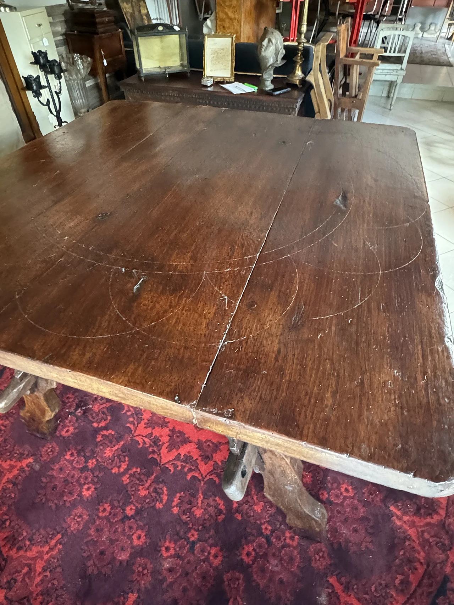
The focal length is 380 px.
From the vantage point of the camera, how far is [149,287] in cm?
88

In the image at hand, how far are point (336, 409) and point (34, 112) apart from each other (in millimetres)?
2991

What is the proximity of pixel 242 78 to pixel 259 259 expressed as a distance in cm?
265

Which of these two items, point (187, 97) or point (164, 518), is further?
point (187, 97)

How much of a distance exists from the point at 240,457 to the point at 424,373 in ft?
1.75

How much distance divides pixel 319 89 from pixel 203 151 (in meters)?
1.33

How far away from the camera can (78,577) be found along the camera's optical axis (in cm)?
110

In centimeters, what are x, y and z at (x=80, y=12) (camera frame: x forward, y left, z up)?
(287, 110, 218)

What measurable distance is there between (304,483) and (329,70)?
3.74 meters

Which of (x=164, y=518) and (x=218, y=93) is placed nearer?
(x=164, y=518)

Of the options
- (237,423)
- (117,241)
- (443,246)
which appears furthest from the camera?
(443,246)

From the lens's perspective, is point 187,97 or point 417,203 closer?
point 417,203

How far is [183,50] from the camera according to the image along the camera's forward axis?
2.97 metres

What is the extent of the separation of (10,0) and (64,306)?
2809 millimetres

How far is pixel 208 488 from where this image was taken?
1296 millimetres

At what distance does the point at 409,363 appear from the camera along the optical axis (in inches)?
27.7

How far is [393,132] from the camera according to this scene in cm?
157

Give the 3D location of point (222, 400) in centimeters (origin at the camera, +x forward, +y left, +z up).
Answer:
(66, 1, -17)

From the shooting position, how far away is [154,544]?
45.9 inches

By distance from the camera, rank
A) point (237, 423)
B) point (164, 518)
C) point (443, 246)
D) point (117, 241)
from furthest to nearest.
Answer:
point (443, 246)
point (164, 518)
point (117, 241)
point (237, 423)

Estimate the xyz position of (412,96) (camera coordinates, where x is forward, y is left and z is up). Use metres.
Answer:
(4.96, -2.41, 2.68)

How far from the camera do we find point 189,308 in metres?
0.82

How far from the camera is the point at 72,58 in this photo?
2697 millimetres
